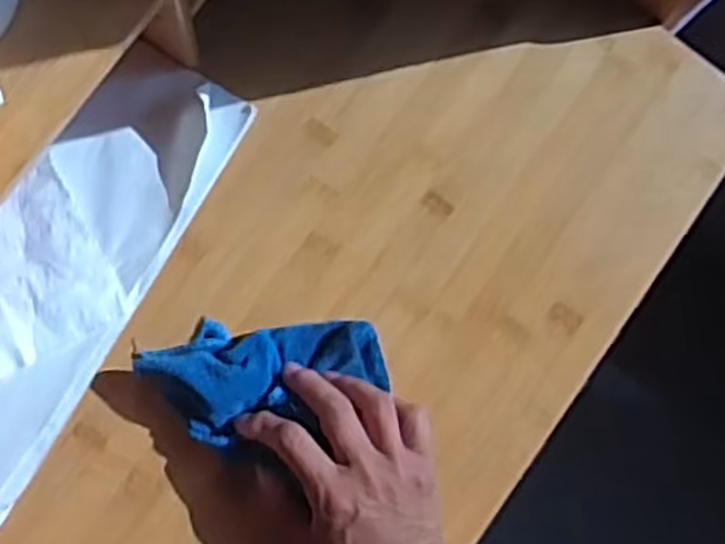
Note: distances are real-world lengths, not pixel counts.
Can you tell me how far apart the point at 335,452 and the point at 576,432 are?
1.207 m

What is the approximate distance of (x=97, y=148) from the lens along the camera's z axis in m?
0.555

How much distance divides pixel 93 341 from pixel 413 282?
0.654 feet

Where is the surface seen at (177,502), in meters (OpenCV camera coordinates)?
(-0.111, 0.139, 0.543)

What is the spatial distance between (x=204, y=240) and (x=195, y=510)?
0.539ft

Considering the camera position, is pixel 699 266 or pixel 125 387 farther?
pixel 699 266

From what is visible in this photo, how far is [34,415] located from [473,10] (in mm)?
376

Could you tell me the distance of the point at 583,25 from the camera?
598 millimetres

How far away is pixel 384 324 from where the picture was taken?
0.572 m

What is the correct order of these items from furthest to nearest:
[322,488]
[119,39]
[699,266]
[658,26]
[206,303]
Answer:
[699,266] > [658,26] > [206,303] > [322,488] > [119,39]

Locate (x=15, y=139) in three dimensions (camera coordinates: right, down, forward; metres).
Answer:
(-0.165, -0.063, 0.429)

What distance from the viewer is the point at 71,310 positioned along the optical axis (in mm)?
537

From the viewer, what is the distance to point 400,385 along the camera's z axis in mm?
565

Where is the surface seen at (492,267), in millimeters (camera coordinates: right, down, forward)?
(83, -3, 582)

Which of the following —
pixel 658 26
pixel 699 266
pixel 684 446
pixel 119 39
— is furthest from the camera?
pixel 684 446

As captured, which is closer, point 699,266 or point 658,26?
point 658,26

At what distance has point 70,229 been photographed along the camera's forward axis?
53.8 cm

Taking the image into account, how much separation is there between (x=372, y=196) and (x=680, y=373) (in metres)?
1.002

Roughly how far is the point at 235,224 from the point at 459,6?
206 millimetres

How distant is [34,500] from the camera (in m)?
0.533

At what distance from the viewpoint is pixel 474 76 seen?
1.966 feet

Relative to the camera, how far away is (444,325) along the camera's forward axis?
575 mm
